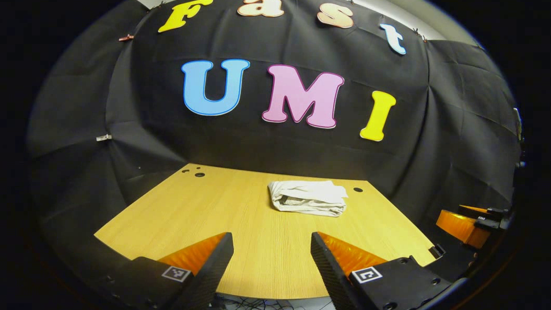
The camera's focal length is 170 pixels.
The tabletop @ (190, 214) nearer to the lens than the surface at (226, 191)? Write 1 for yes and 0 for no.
1
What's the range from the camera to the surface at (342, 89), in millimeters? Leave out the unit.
704
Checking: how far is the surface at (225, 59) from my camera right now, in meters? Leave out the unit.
0.628
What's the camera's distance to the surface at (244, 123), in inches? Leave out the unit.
30.2
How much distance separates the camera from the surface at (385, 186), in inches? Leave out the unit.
35.5
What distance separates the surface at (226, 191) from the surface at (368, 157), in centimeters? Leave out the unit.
77.4
